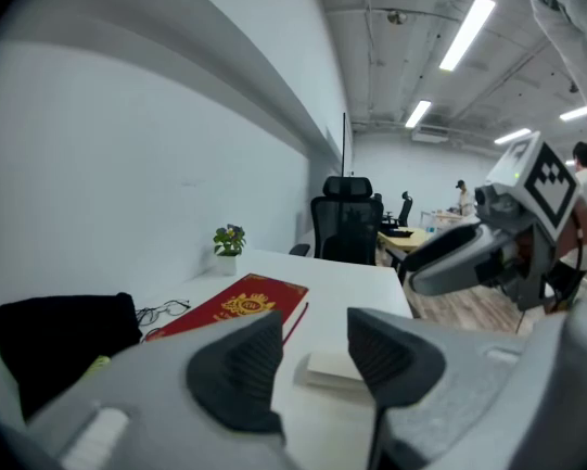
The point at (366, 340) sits 6.7 cm from the camera.
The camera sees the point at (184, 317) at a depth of 24.3 cm.
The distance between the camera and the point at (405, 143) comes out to 331.1 cm.
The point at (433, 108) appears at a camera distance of 214.5 cm.
